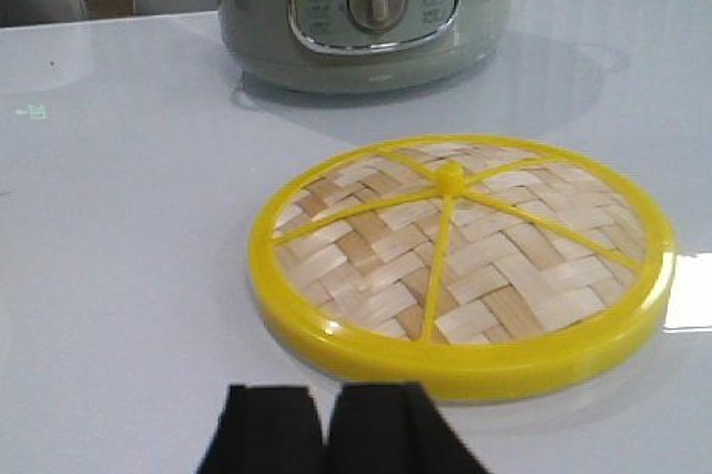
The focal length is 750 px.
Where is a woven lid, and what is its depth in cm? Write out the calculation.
Position in the image: (481, 269)
Opposite edges: (250, 268), (672, 268)
Size in pixels = 672 - 250 = 422 px
True size ≈ 20.4 cm
Depth = focal length · true size / size in pixels = 750 · 20.4 / 422 = 36.3 cm
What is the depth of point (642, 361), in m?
0.34
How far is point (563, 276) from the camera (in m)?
0.35
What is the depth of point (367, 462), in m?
0.10
